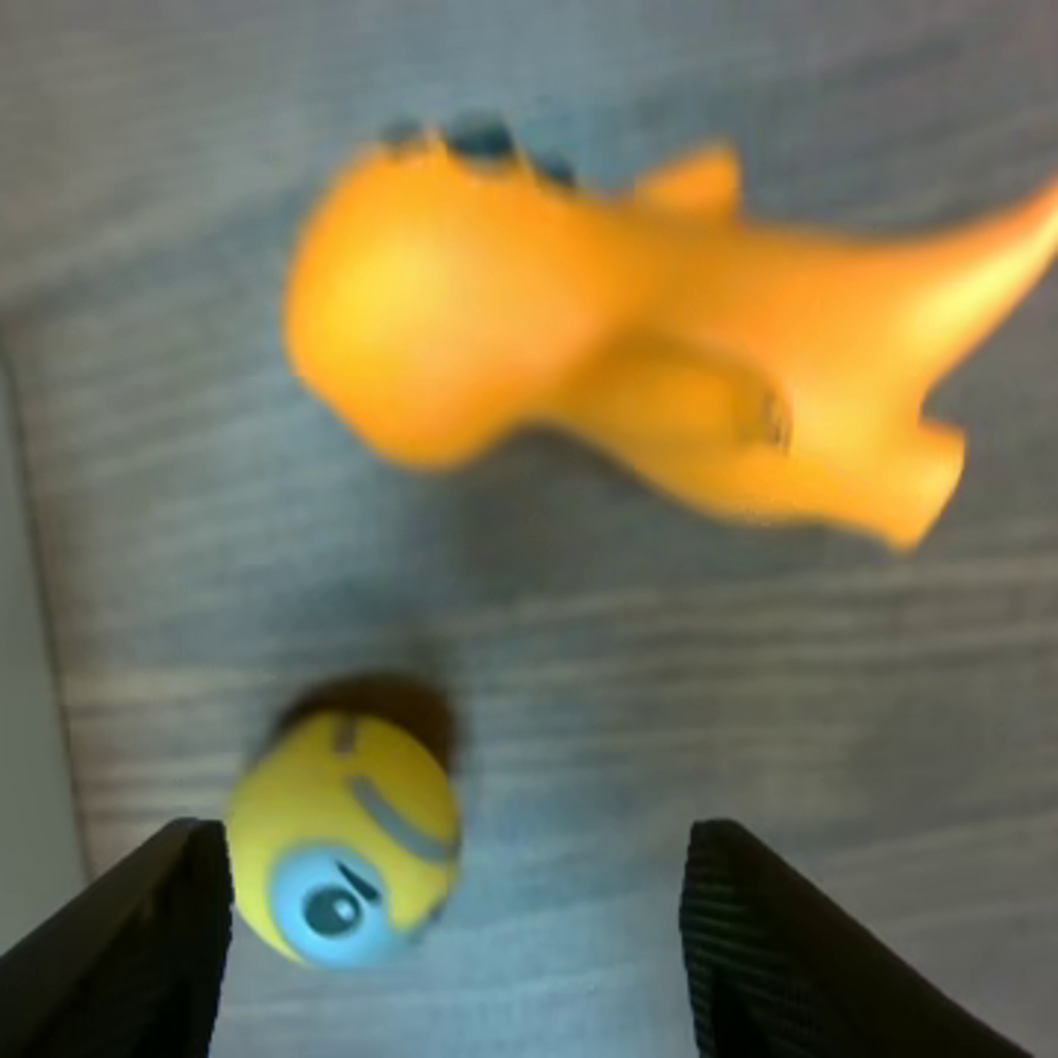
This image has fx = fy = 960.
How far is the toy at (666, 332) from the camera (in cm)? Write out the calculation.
Real span ~ 13.0 cm
Edge pixels: (286, 302), (963, 356)
Span in pixels = sqrt((963 - 286)**2 + (356 - 302)**2) = 679 px
Depth = focal length * real span / span in pixels = 960 * 13.0 / 679 = 18.4 cm
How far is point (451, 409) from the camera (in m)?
0.187
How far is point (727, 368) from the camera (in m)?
0.159
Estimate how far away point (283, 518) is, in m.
0.247
